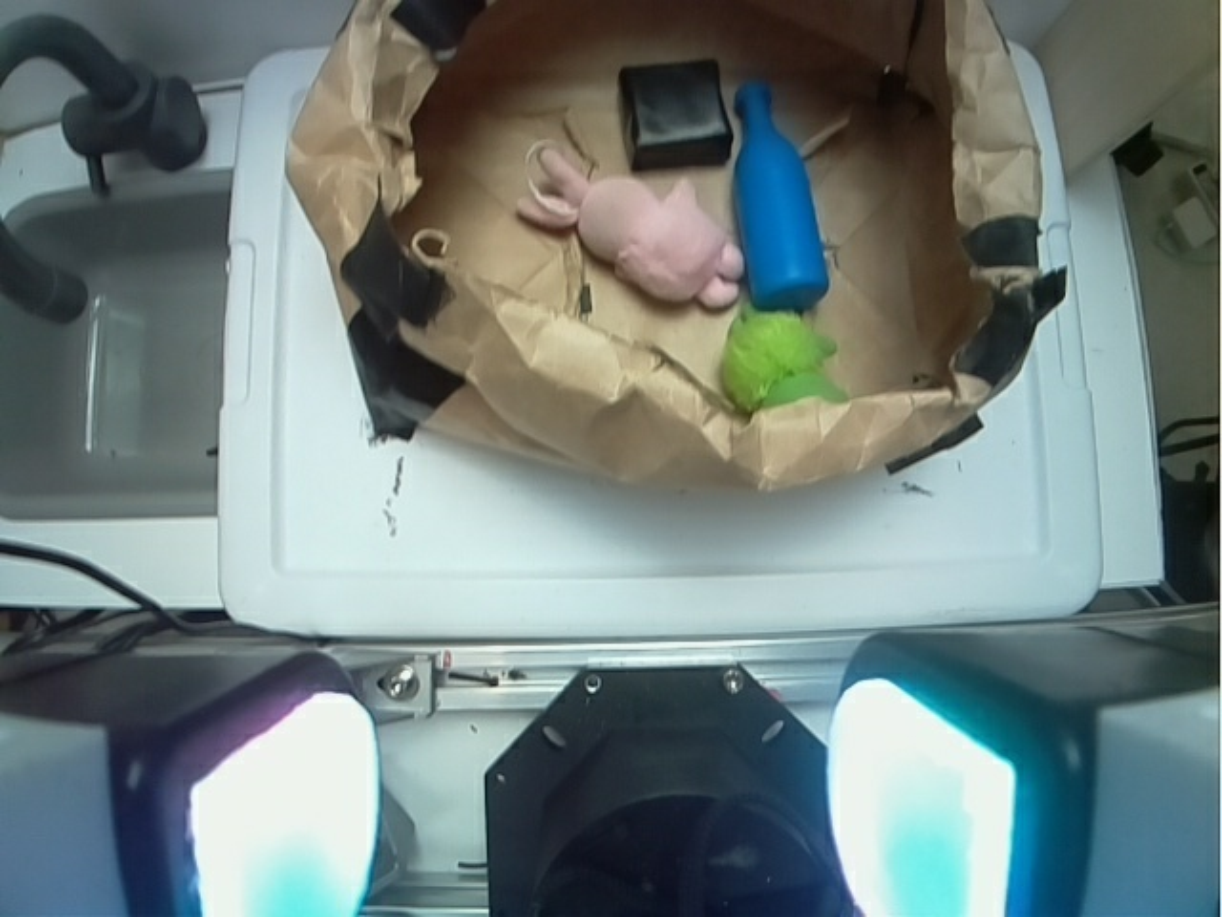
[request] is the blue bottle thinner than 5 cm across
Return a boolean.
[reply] True
